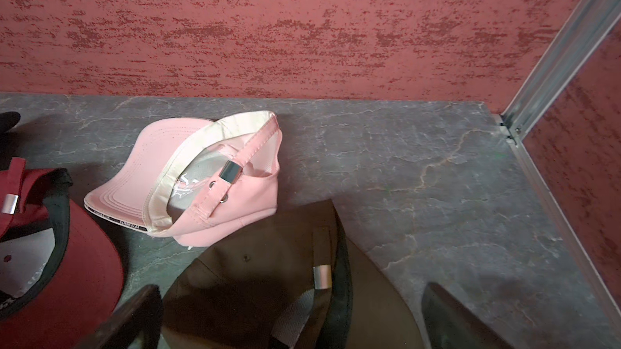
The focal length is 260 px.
Question: How far forward until the jaws are level with the silver buckle located at (11, 199)? Reply in plain English.
Answer: Roughly 0.185 m ahead of the tips.

Question: In the gripper frame, where vertically is the brown cap located at (284, 312) compared with the gripper's line of pointing? Reply in plain English.
Answer: Nudge it 0.171 m down.

Question: L/R offset to the brown cap located at (284, 312) from the tips? Reply in plain English.
Answer: Around 0.006 m to the left.

Question: How should I move, left or right, to get my gripper in line with the pink cap located at (193, 168)? Reply in plain English.
Answer: Hmm, left.

